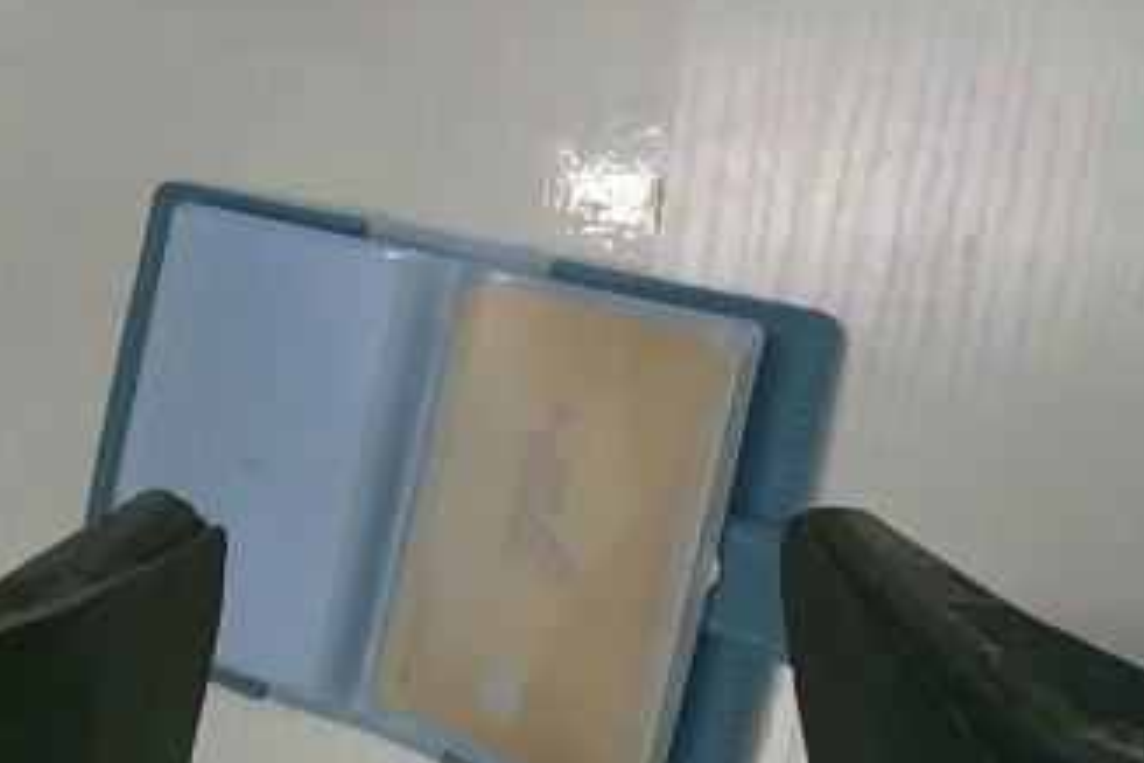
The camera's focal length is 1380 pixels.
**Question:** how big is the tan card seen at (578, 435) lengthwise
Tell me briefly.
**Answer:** close to 8.9 cm

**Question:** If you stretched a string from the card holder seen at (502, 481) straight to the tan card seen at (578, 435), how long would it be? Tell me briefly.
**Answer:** approx 2.0 cm

